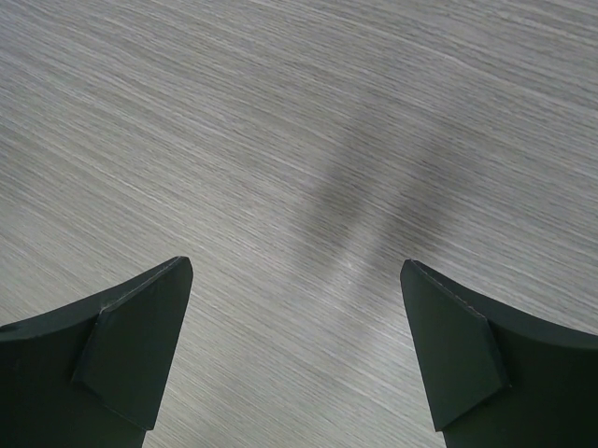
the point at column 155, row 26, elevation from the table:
0.0 centimeters
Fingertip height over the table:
9.9 centimeters
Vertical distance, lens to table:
23.9 centimeters
